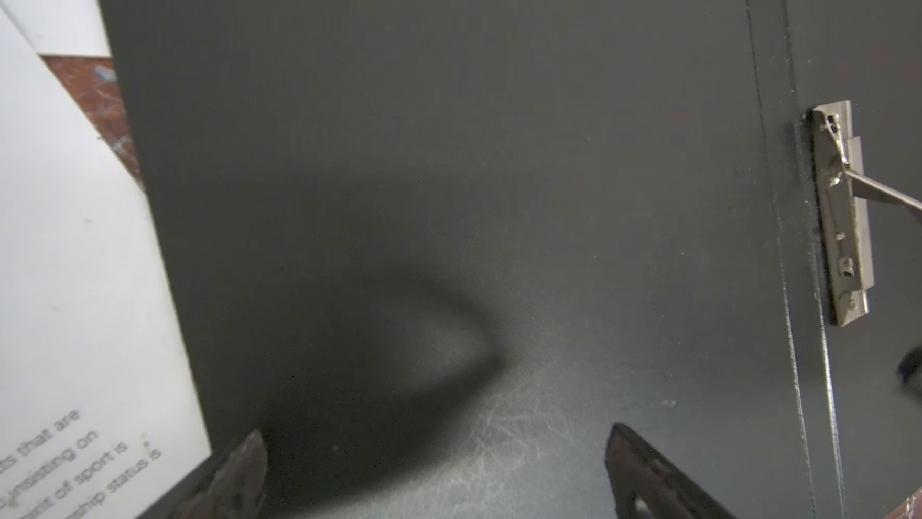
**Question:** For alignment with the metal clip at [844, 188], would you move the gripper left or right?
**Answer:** From what I can see, right.

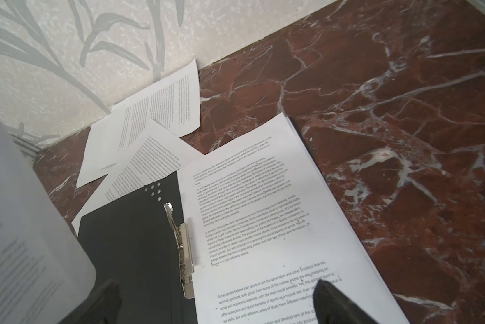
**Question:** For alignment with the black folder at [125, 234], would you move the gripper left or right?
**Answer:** From what I can see, left.

